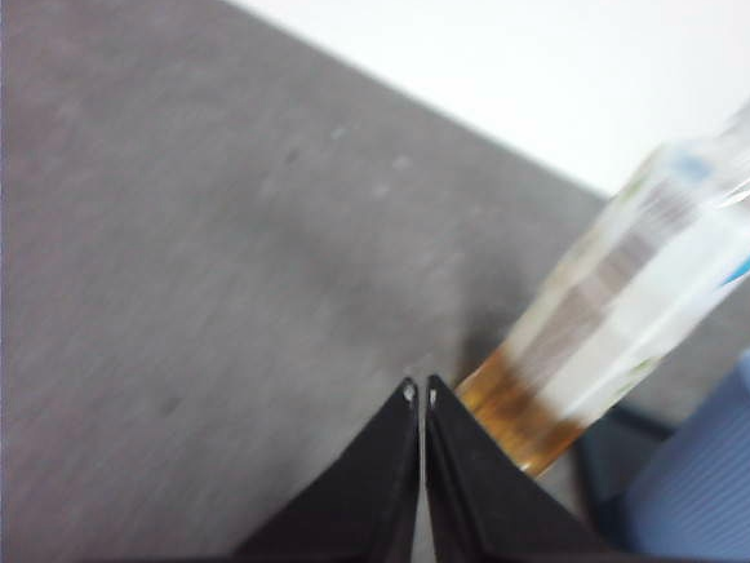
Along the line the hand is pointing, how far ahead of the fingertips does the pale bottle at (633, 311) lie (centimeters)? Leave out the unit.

12.4

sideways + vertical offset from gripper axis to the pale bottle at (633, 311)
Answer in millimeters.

90 right; 41 down

